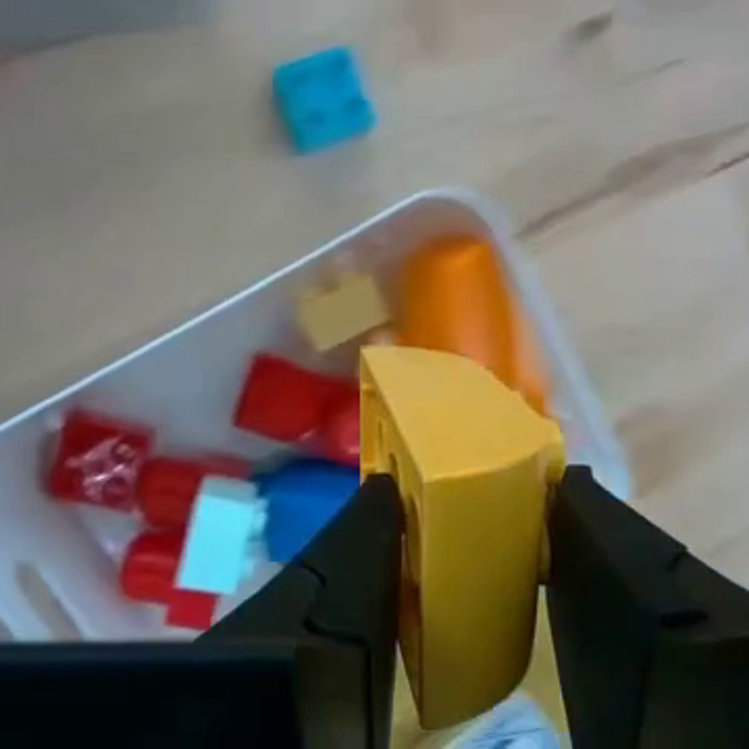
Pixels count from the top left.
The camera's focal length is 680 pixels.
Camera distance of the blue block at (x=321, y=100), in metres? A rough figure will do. around 0.26 m
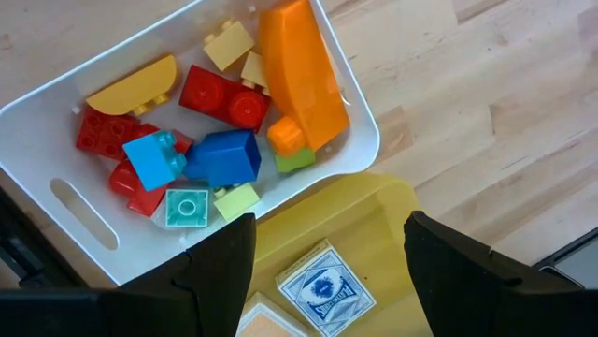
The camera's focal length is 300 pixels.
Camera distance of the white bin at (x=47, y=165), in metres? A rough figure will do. around 0.18 m
